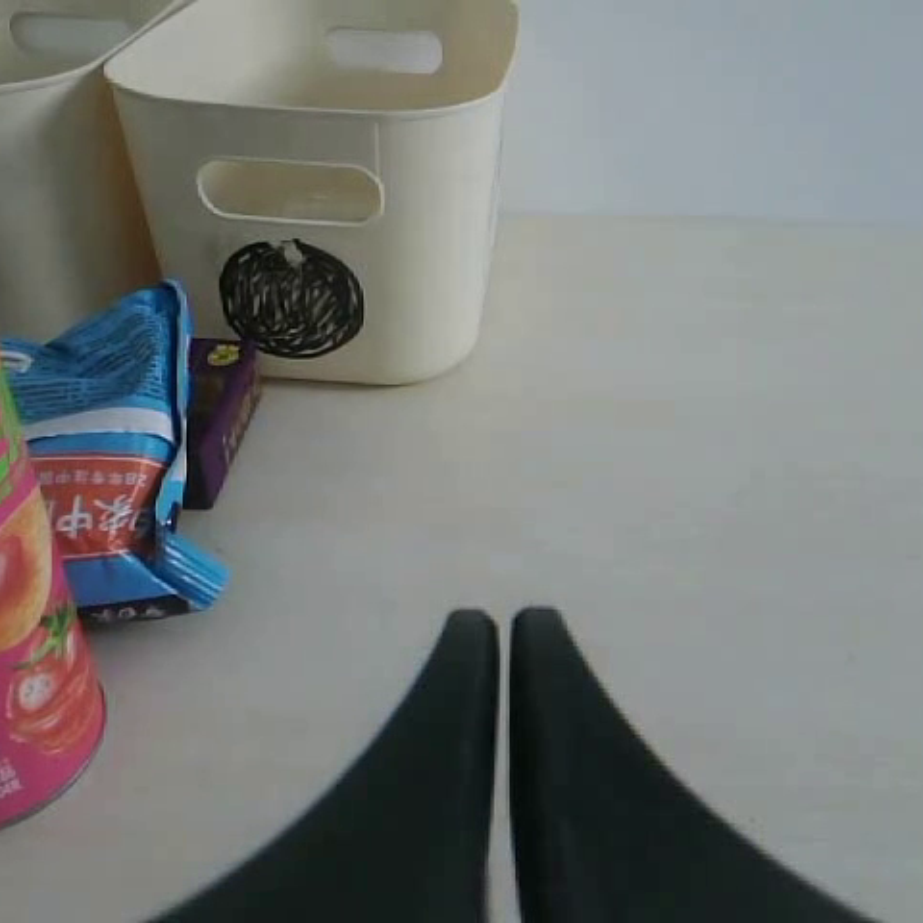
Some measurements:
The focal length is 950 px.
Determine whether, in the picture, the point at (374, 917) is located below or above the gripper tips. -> below
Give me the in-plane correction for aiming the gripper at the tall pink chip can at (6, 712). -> left 0.135 meters, then down 0.091 meters
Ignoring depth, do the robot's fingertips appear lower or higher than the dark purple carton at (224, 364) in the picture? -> lower
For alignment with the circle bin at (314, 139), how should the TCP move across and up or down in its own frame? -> left 0.079 meters, then up 0.044 meters
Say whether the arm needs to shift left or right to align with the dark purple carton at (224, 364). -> left
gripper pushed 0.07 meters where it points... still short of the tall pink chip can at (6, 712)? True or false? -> true
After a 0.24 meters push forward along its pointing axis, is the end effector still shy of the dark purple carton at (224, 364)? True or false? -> true
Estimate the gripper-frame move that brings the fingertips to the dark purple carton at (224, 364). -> left 0.129 meters, then down 0.054 meters, then forward 0.313 meters
